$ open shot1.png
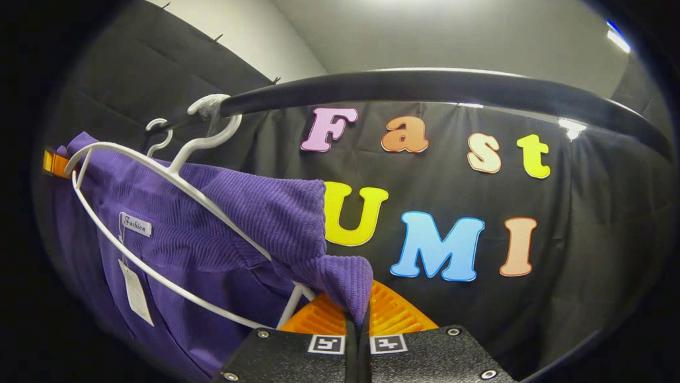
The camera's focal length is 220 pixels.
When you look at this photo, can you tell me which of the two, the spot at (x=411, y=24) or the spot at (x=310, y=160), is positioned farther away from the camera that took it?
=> the spot at (x=411, y=24)
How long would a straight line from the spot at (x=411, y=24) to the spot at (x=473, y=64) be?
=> 3.1 feet
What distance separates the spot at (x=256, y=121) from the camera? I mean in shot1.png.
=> 4.4 feet
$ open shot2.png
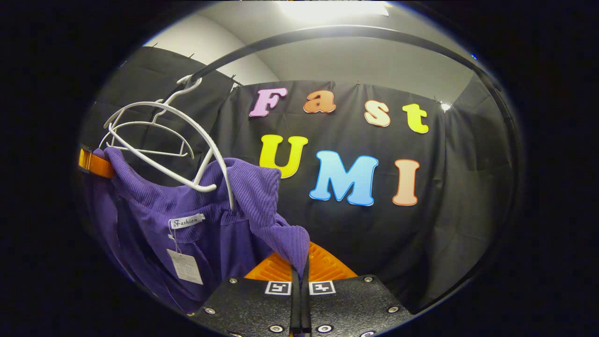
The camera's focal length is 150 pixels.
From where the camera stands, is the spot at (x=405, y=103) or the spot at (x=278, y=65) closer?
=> the spot at (x=405, y=103)
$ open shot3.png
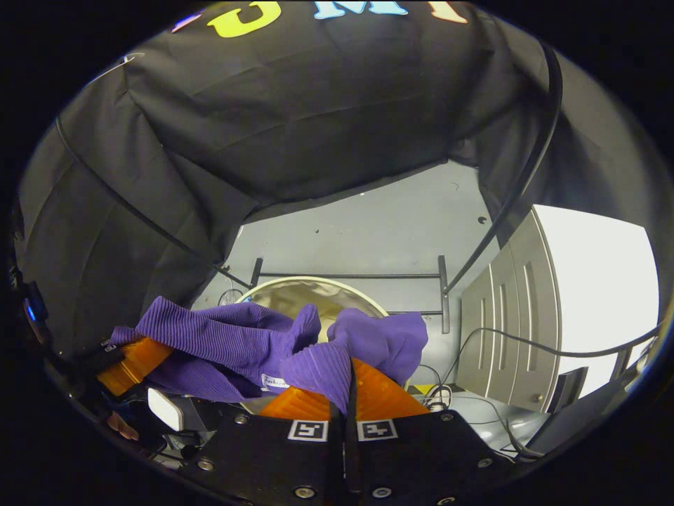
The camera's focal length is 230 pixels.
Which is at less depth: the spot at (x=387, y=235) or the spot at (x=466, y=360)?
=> the spot at (x=466, y=360)
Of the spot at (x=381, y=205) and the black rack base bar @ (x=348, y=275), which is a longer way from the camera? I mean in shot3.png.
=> the spot at (x=381, y=205)
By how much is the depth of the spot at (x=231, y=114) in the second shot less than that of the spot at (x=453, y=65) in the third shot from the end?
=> 2.1 feet
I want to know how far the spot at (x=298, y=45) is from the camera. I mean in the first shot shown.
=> 6.0 feet
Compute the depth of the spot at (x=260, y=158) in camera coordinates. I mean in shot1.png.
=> 4.0 feet
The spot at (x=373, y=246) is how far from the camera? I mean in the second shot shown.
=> 2.4 feet
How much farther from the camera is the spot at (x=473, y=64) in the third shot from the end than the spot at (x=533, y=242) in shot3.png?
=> 4.5 feet
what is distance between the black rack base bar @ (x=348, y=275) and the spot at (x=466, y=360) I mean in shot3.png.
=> 2.0 feet
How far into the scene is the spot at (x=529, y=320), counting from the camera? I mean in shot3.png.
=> 0.8 feet
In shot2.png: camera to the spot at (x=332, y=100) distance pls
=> 3.1 feet
